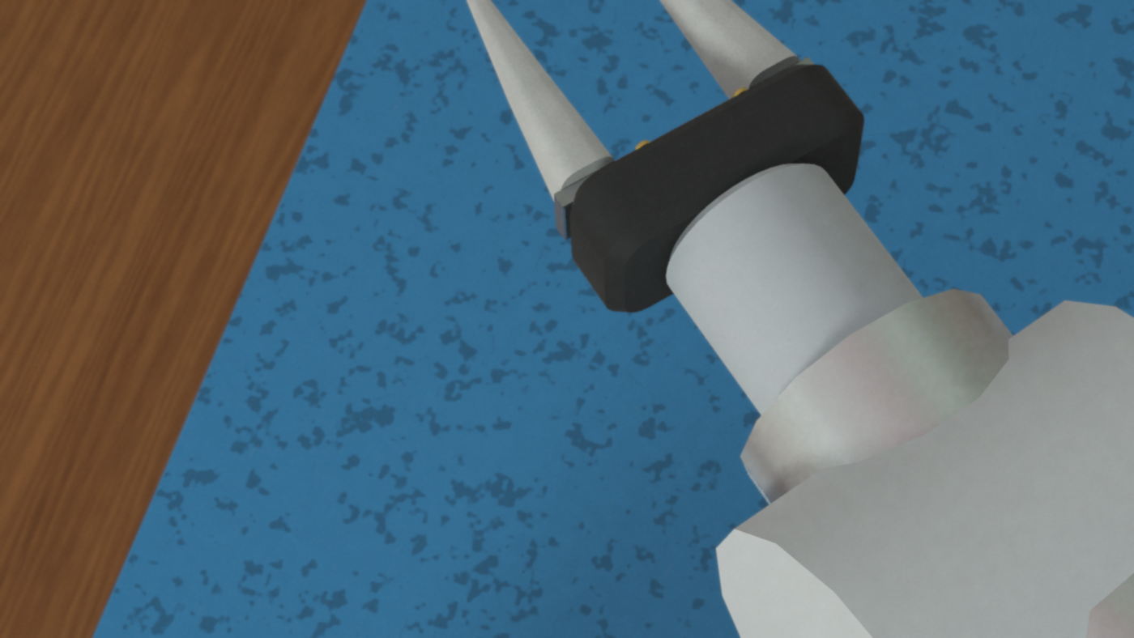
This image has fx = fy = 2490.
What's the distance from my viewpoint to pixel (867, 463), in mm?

662 mm

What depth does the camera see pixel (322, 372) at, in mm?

1066 mm

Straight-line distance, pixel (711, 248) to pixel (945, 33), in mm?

474 mm

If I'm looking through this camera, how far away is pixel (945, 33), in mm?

1152 mm

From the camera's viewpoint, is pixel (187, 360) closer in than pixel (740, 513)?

nope

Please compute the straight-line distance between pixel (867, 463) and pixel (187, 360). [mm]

1264 mm

